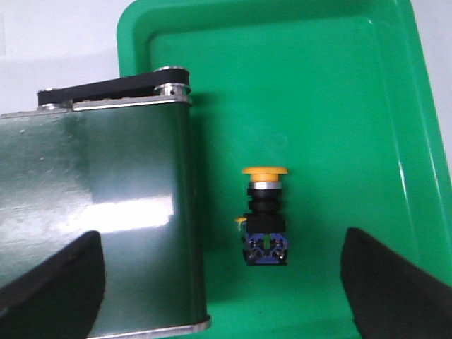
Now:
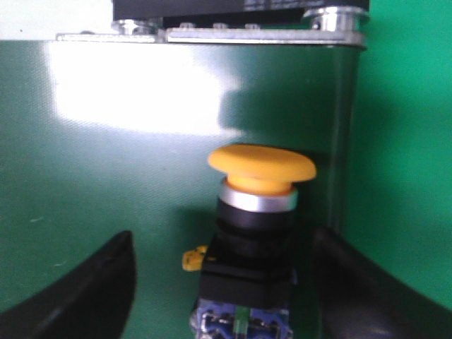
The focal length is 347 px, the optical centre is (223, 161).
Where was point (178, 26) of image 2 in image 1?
[80, 101]
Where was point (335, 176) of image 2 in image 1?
[186, 174]
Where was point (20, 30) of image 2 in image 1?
out of view
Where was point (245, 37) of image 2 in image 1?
[120, 103]
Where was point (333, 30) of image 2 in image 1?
[170, 94]
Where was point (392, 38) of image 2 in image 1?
[225, 101]
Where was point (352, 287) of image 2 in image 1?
on the gripper
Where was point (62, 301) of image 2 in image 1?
on the gripper
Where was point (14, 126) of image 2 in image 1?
out of view
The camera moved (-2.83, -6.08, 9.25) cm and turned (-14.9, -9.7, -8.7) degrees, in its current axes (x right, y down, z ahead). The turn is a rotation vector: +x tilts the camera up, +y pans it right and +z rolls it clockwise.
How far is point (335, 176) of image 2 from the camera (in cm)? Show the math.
Match in image 1: (186, 174)
Lens distortion: small
With the camera's turn undone = (186, 174) rotated by (14.9, 9.7, 8.7) degrees = (250, 81)
Disparity in y = 81 − 176 = -95 px
Pixels from centre = 81 − 161 = -80 px
Depth = (focal length × move down − pixels from centre × move ahead) ÷ disparity = (347 × (-6.08) − (-80) × 9.25) ÷ (-95) = (-2109.76 − (-740)) ÷ (-95) = -1369.76 ÷ (-95) = 14.4 cm
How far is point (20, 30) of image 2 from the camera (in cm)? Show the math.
Match in image 1: out of view, so can't triangulate
Depth ≈ 22.6 cm
